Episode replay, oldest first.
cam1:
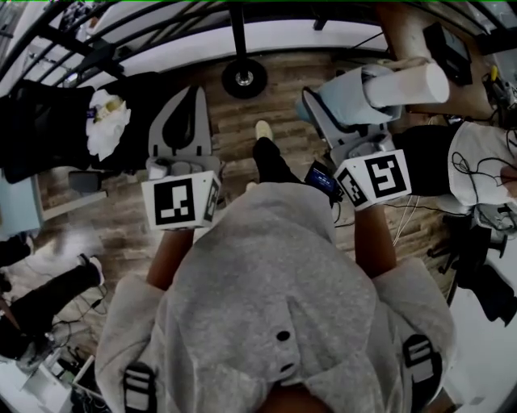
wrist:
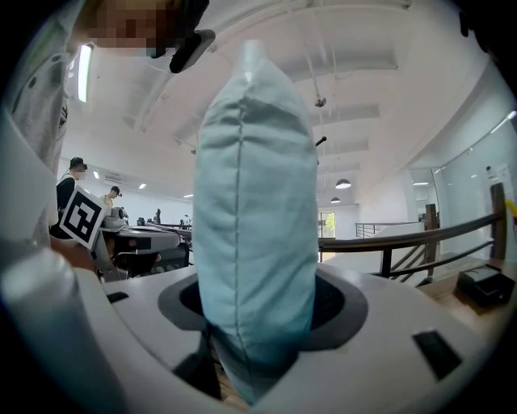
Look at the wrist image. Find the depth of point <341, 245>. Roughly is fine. It's roughly 2 ft from the lens.
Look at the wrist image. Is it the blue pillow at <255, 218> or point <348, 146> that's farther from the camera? Point <348, 146> is deeper.
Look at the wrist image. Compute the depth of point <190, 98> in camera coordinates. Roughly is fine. Roughly 7 ft from the viewpoint.
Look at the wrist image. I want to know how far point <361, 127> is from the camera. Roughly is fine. It's roughly 9 ft from the lens.
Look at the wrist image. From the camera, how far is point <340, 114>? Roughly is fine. About 8 ft.
